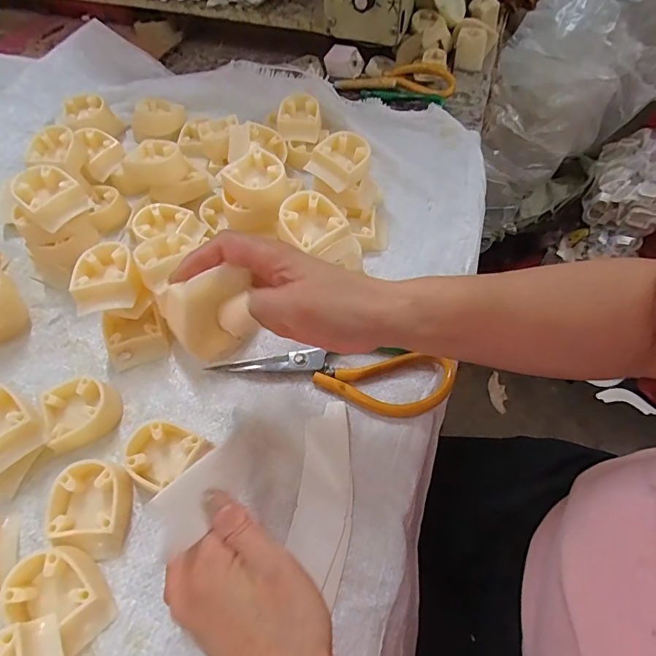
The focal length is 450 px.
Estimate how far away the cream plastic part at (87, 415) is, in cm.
34.3
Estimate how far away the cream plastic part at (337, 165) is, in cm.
43.3
